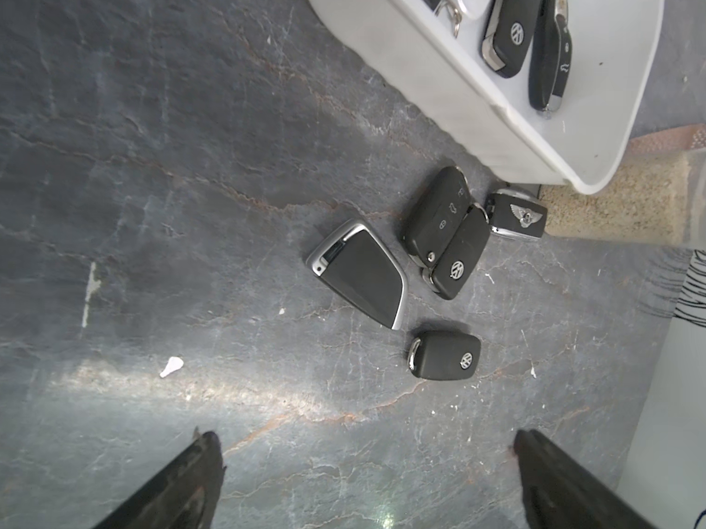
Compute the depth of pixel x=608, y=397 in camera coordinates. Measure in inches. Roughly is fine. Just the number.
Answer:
17
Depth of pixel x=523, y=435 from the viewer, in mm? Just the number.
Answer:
89
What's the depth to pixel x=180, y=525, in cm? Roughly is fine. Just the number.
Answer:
8
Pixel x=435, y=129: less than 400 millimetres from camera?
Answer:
Yes.
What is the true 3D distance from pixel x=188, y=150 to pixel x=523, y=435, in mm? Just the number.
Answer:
165
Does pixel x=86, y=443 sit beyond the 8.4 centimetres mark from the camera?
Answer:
Yes.
